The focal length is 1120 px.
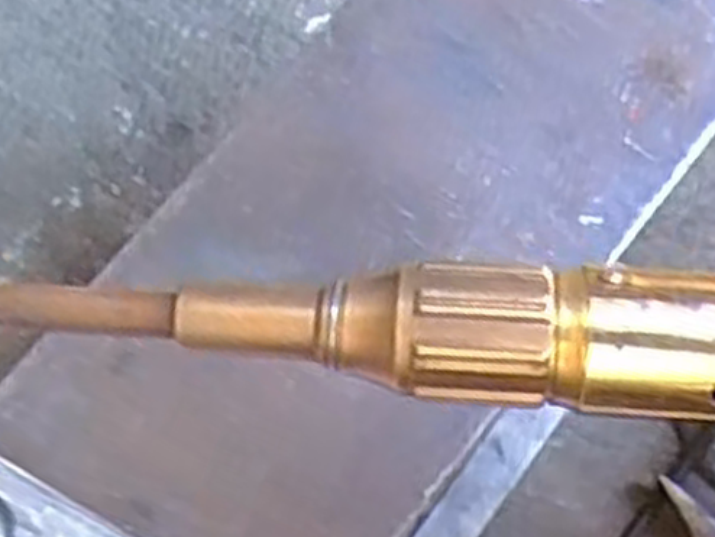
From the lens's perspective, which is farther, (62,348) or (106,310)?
(62,348)

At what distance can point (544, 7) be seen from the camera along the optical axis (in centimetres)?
37.9

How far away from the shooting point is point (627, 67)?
0.375 m

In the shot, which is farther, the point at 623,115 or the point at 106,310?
the point at 623,115

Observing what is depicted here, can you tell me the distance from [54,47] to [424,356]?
509 millimetres

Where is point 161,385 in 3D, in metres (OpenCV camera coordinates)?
(-0.060, 0.036, 0.340)

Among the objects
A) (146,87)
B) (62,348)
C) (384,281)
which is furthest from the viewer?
(146,87)

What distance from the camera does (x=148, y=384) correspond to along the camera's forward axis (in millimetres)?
340

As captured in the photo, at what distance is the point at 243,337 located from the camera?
19.9cm

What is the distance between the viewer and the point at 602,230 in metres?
0.360

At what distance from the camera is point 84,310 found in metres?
0.202

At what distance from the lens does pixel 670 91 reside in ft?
1.225

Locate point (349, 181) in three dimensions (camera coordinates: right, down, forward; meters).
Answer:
(-0.003, -0.028, 0.359)

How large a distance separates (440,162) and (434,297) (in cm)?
17.8

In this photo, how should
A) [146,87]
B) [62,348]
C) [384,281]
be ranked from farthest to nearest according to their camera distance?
[146,87]
[62,348]
[384,281]

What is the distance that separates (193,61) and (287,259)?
0.321 metres

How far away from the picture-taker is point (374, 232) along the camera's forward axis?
357 millimetres

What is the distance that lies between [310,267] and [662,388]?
0.180 metres

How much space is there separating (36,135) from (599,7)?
1.189 feet

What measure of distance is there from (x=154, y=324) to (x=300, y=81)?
7.10 inches

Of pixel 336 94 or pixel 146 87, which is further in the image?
pixel 146 87

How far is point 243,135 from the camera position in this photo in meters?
0.362

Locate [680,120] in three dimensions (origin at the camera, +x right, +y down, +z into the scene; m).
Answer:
(0.107, -0.049, 0.370)
